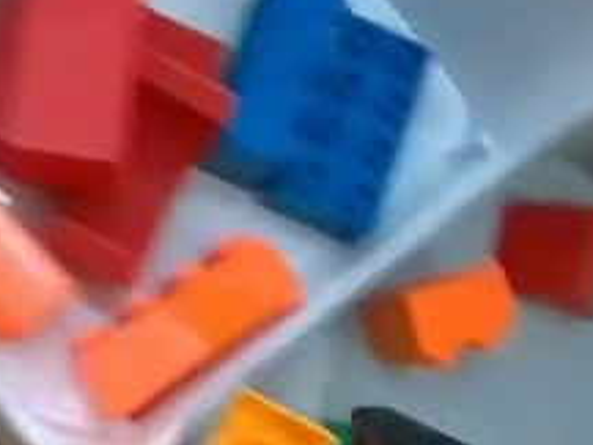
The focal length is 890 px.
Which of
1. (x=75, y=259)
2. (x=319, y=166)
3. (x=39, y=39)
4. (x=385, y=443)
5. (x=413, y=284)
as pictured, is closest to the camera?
(x=385, y=443)

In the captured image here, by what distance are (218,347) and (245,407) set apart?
0.028m

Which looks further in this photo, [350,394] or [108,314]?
[350,394]

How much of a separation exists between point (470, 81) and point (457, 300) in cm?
7.7

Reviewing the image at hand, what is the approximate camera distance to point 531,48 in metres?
0.285

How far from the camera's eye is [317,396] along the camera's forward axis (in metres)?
0.283

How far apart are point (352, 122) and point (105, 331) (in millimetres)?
99

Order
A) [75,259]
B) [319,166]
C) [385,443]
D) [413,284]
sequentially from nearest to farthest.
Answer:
1. [385,443]
2. [75,259]
3. [319,166]
4. [413,284]

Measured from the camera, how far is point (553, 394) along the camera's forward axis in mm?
309

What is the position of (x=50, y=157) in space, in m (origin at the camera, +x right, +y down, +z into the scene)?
(-0.061, -0.016, 0.216)

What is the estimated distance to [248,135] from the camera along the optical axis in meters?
0.258

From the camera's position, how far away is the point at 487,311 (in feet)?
0.912

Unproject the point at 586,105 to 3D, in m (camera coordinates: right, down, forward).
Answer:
(0.072, -0.029, 0.253)

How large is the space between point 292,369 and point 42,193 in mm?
95

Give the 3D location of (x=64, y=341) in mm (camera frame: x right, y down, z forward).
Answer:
(-67, 35, 252)

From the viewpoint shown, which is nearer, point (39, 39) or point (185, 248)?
point (39, 39)

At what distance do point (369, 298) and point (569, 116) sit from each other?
0.078 m

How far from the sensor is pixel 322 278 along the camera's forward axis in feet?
0.942

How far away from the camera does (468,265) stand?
309mm

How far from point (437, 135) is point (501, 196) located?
0.029 metres

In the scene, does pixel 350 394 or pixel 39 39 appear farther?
pixel 350 394

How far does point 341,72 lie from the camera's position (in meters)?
0.278

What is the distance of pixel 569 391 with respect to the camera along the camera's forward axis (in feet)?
1.021
